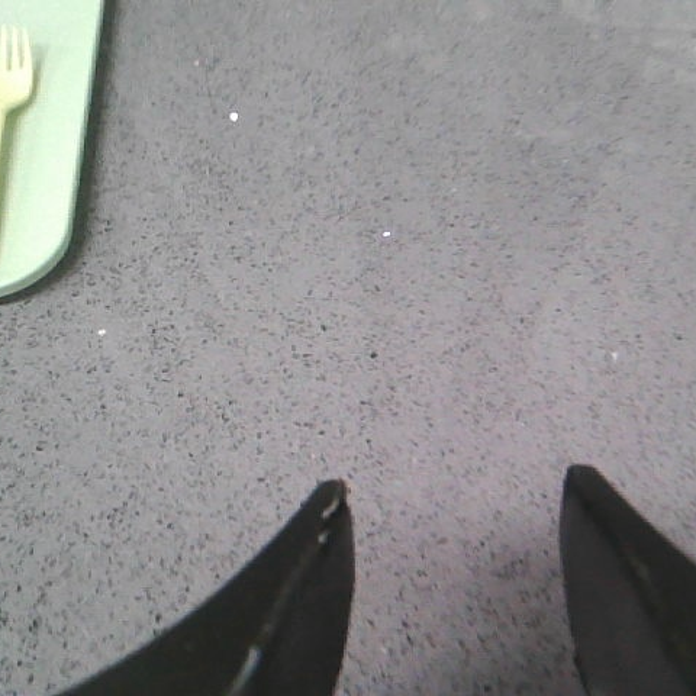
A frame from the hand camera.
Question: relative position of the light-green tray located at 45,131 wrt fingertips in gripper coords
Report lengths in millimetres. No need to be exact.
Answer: left 210mm, up 38mm, forward 278mm

